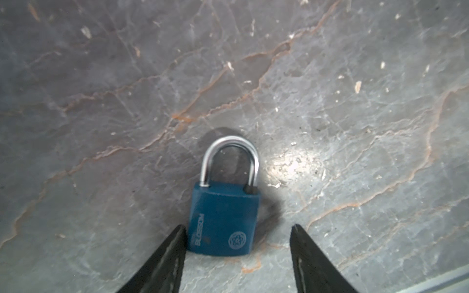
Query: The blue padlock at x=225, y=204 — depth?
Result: About 0.086 metres.
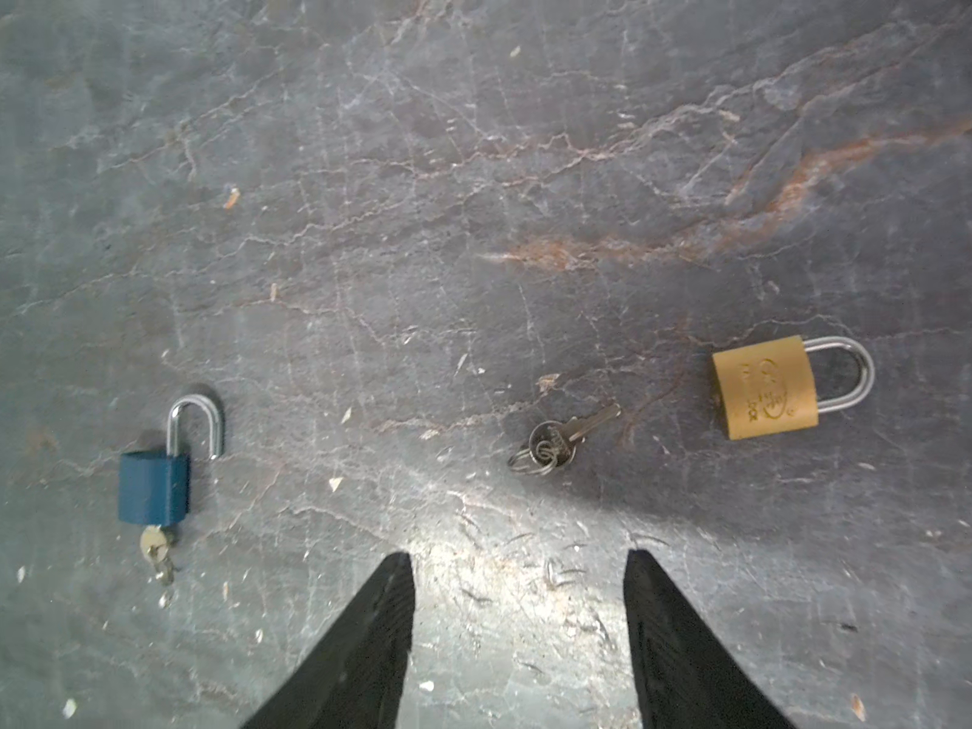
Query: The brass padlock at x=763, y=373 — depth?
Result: About 0.116 metres.
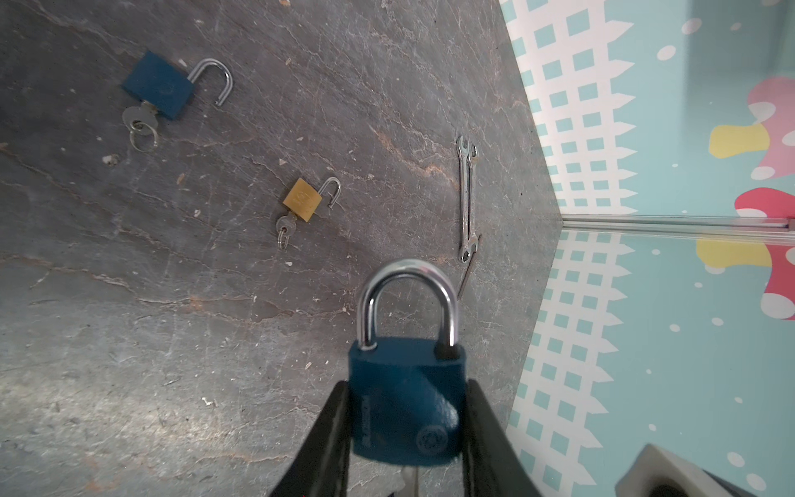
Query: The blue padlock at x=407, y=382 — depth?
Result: About 0.084 metres.
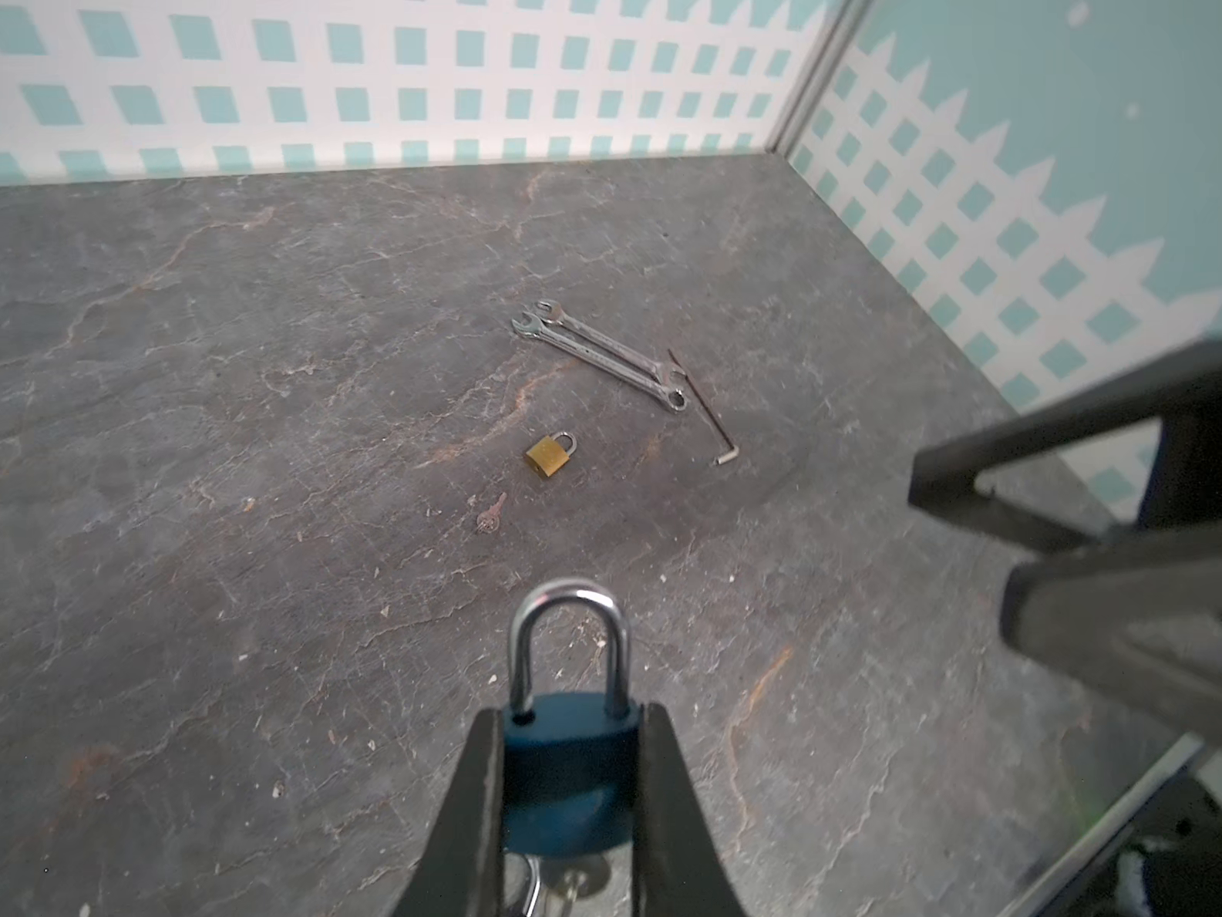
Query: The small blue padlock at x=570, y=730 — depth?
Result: About 0.085 metres.
